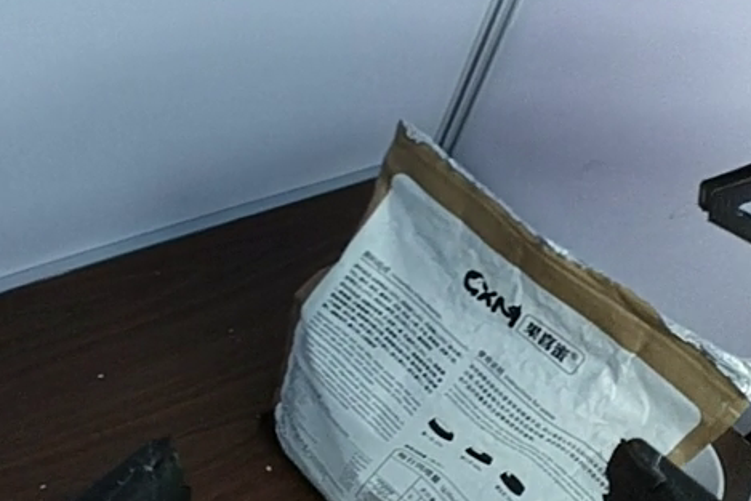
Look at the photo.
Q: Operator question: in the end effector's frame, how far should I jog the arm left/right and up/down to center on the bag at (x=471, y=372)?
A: right by 4.4cm, down by 12.9cm
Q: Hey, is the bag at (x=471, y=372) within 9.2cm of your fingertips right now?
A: no
